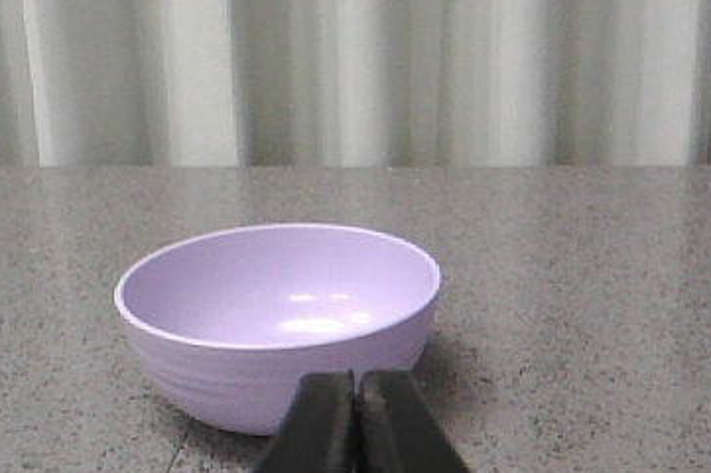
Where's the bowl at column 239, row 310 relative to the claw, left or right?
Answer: Left
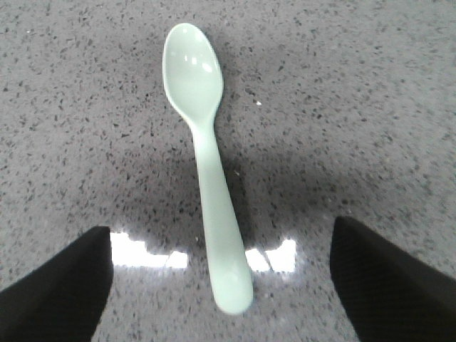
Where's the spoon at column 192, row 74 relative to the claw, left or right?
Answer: Left
